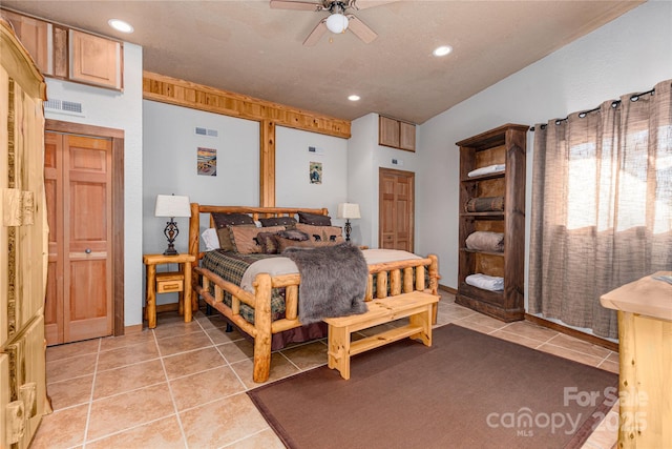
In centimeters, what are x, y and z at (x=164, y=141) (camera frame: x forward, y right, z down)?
(380, -216, -105)

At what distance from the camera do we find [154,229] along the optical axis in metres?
3.73

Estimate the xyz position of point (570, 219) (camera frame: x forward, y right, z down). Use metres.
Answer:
(3.04, 2.37, -0.05)

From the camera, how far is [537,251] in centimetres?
339

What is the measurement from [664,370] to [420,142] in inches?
195

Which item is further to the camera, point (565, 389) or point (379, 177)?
point (379, 177)

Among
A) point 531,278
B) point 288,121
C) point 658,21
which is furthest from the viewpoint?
point 288,121

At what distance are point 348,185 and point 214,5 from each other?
3.40m

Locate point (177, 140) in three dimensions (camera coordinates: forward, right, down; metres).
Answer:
(3.89, -2.04, -1.08)

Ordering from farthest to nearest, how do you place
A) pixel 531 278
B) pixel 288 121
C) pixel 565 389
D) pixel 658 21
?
pixel 288 121, pixel 531 278, pixel 658 21, pixel 565 389

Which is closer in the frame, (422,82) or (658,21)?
(658,21)

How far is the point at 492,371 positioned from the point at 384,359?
0.82m

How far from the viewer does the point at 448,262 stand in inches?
190

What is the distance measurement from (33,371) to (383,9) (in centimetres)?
333

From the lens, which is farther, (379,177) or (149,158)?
(379,177)

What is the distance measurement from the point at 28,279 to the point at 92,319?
1.77 metres

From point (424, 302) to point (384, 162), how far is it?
2.98 meters

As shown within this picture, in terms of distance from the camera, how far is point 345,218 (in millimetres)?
4906

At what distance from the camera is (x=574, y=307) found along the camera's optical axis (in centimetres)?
299

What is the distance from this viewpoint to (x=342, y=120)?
5.31 meters

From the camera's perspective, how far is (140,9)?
2520 millimetres

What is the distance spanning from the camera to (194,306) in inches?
147

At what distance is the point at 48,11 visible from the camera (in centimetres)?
253
